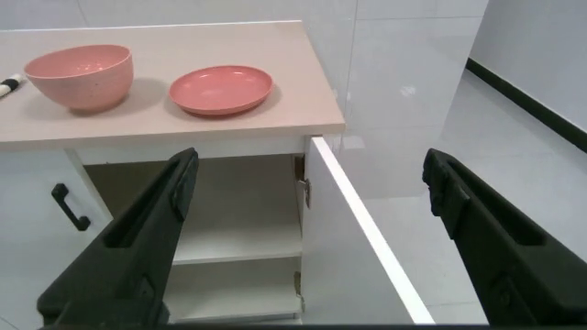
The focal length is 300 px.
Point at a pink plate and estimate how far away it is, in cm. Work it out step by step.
Pixel: (216, 91)
Edge pixels: (170, 90), (271, 90)
Size in the image = 271 - 170 = 101 px
Physical size: about 16.5 cm
Depth = focal length * physical size / size in the image = 300 * 16.5 / 101 = 49.0 cm
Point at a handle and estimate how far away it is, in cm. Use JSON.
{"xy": [60, 192], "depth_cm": 48.4}
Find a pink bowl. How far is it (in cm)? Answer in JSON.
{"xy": [90, 76], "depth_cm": 41.4}
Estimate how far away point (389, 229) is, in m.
1.202
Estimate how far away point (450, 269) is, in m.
1.063
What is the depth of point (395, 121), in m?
1.167
